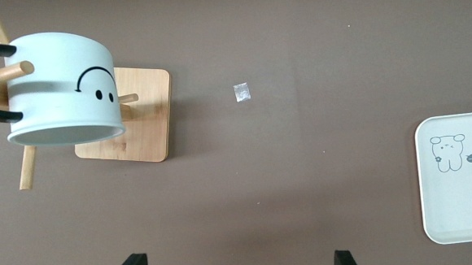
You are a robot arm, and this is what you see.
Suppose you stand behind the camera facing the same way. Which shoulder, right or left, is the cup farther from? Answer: Right
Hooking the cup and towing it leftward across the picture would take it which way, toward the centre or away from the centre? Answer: Away from the centre
